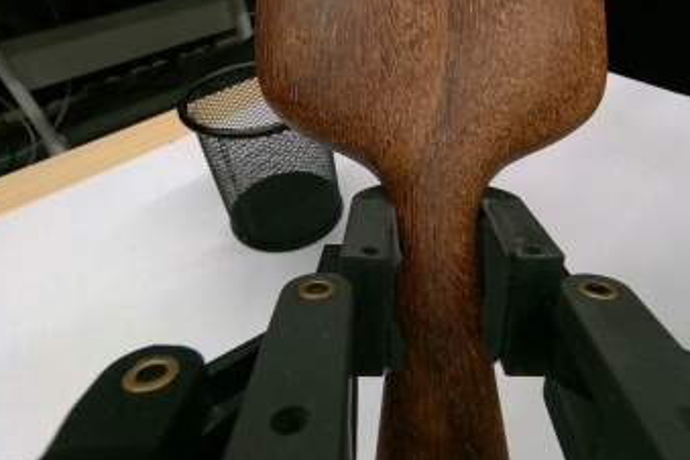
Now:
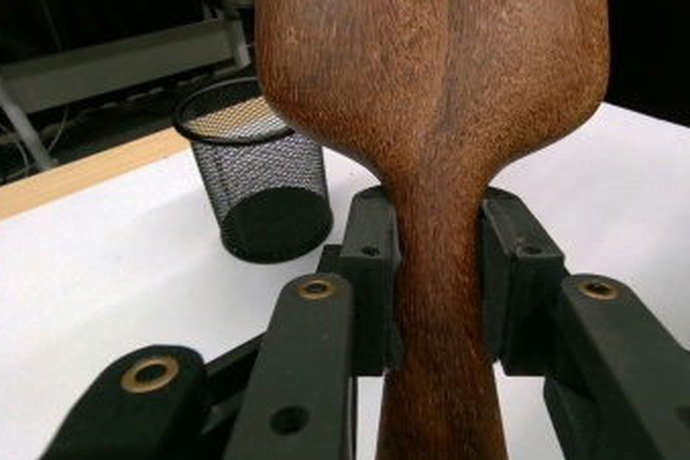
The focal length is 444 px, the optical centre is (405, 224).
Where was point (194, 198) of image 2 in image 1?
[202, 184]
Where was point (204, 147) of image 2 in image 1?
[211, 139]
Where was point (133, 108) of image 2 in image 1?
[136, 83]
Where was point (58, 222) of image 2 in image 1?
[67, 211]
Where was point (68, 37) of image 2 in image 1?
[66, 10]
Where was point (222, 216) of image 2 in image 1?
[231, 205]
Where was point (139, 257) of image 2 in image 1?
[150, 246]
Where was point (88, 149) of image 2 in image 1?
[94, 125]
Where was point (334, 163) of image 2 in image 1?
hidden
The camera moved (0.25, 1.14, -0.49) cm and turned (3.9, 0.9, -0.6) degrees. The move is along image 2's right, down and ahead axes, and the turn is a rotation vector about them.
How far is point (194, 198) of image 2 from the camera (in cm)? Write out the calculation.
Match in image 1: (202, 184)
Lens distortion: small
With the camera's turn undone = (202, 184) rotated by (-3.9, -0.9, 0.6) degrees = (195, 212)
Parallax in y = 212 - 198 = 14 px
Pixels from centre = 212 - 224 = -12 px
Depth = (focal length * move down - pixels from centre * move ahead) / parallax = (444 * 1.14 - (-12) * (-0.49)) / 14 = (506.16 - 5.88) / 14 = 500.28 / 14 = 35.7 cm
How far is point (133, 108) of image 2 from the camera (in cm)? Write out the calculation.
Match in image 1: (136, 83)
Lens distortion: small
With the camera's turn undone = (136, 83) rotated by (-3.9, -0.9, 0.6) degrees = (133, 112)
Parallax in y = 112 - 108 = 4 px, too small to triangulate
Estimated depth ~ 190.0 cm
